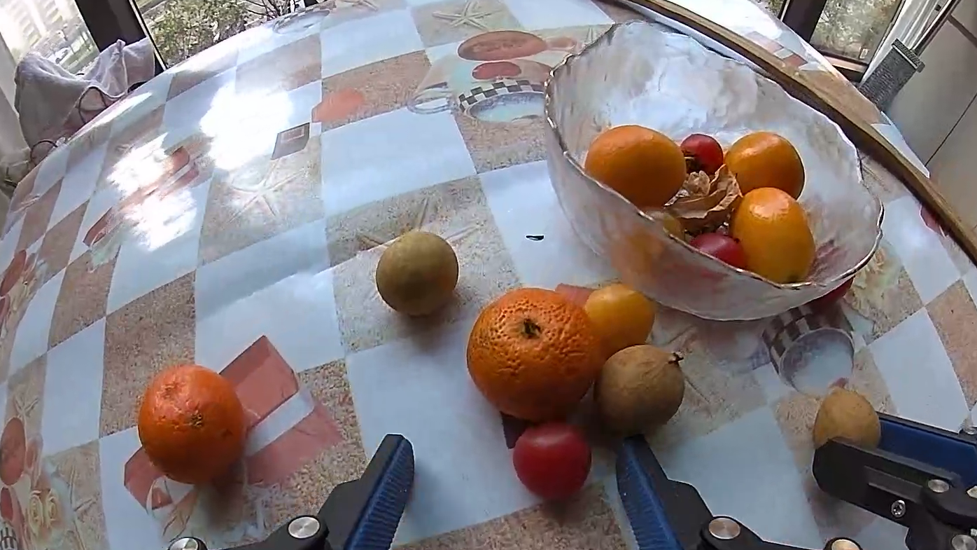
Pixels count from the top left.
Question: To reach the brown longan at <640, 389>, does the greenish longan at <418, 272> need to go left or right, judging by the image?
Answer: right

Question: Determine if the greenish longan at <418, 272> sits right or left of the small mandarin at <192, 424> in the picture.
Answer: right

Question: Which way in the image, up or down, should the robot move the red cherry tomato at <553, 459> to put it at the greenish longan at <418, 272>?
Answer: up

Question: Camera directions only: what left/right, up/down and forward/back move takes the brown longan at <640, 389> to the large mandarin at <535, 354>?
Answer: left: 1.1 inches, then up: 0.4 inches, then back: 0.1 inches

